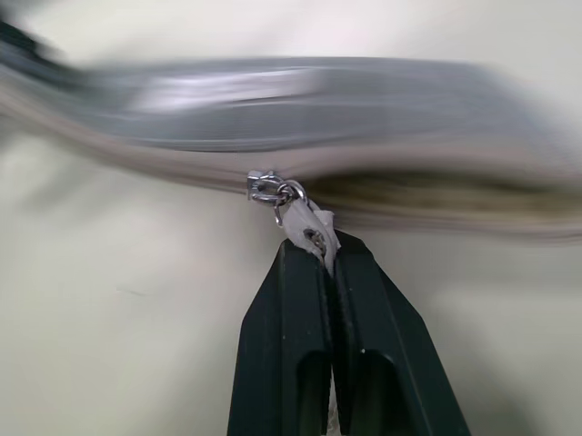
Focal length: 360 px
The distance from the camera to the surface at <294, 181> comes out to 9 cm.
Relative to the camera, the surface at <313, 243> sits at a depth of 8 cm.
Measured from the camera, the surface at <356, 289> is 7 cm away.
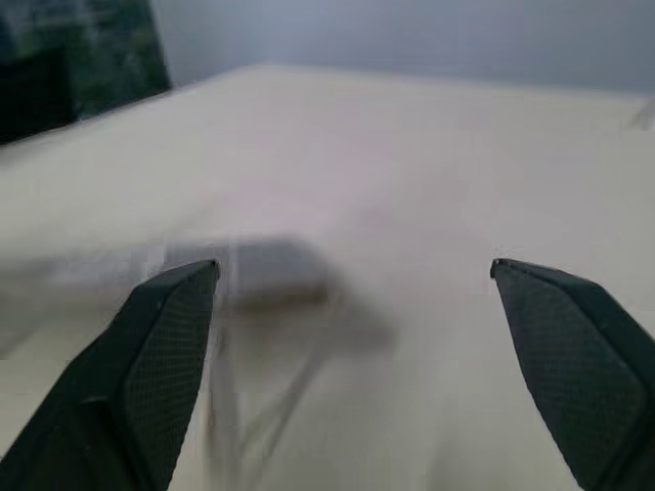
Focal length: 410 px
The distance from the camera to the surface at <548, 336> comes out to 8 cm.
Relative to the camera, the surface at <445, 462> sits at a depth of 16 cm.
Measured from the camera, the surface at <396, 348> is 21 cm away.
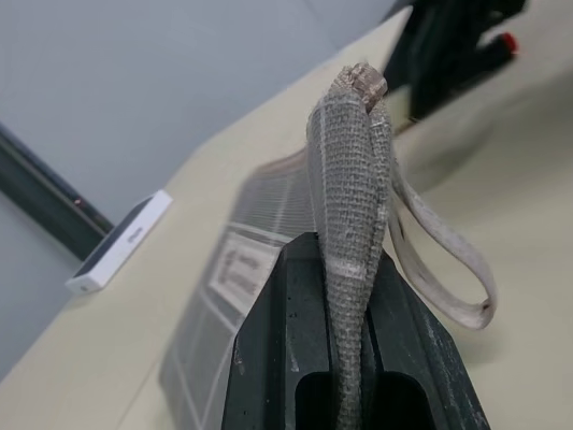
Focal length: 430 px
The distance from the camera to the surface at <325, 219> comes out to 7 cm.
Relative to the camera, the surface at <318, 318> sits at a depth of 7 cm.
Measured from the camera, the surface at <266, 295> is 7 cm away.
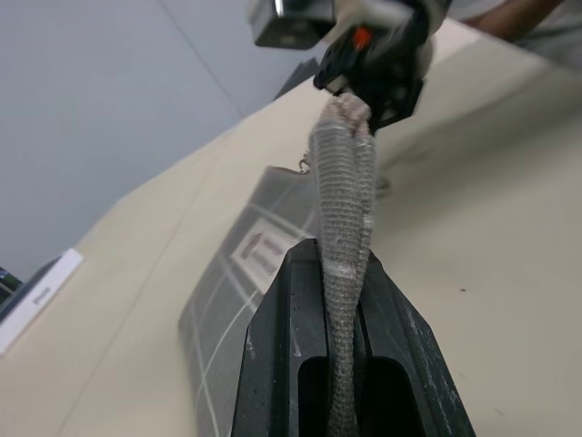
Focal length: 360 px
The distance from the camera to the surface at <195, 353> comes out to 21 cm.
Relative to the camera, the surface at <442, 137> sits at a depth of 24 cm.
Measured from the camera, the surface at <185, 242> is 39 cm away.
